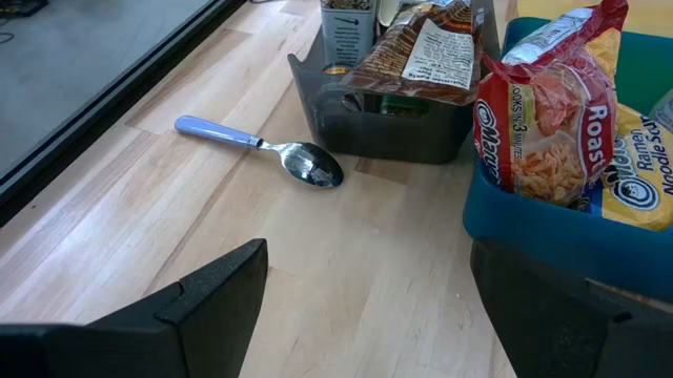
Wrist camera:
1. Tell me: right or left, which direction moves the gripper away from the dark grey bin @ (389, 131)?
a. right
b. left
b.
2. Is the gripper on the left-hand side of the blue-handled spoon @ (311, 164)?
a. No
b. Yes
a.
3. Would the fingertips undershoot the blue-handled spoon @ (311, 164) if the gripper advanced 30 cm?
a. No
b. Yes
a.
